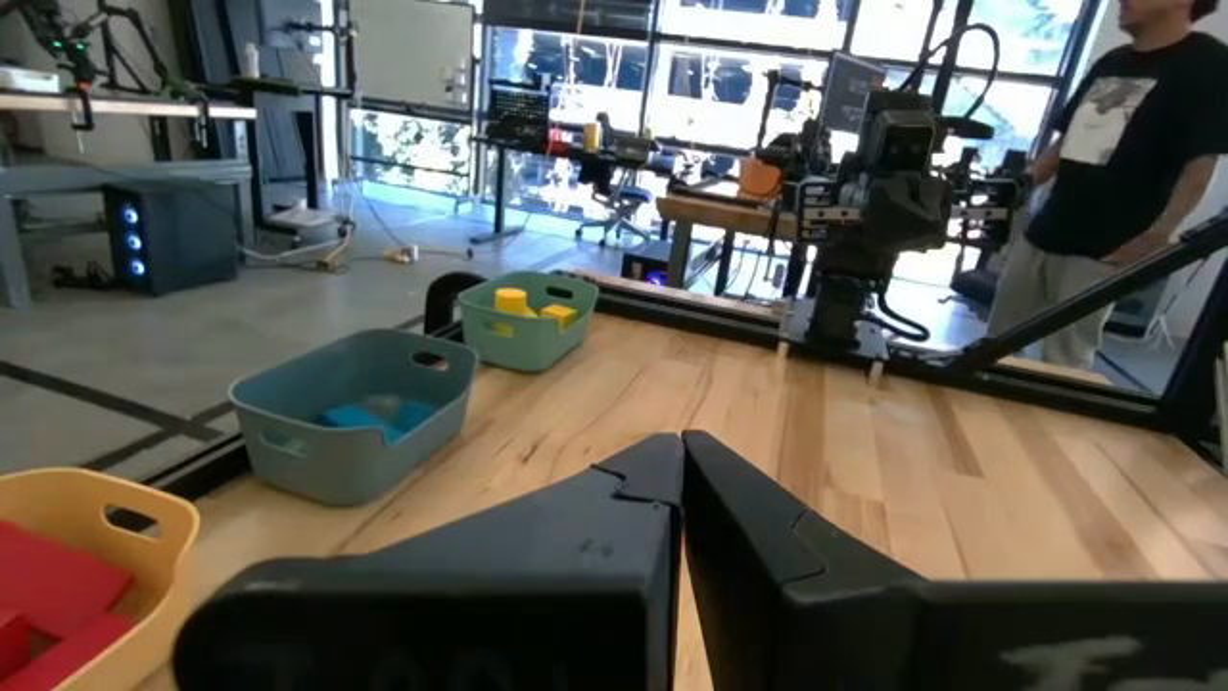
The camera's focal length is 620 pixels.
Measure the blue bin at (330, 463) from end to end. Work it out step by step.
True size ≈ 15.7 cm
Edges: (251, 461), (474, 372)
Apparent size = √((474 − 251)² + (461 − 372)²) = 240 px
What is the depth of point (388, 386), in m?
0.492
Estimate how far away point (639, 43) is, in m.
4.221
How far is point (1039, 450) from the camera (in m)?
0.572
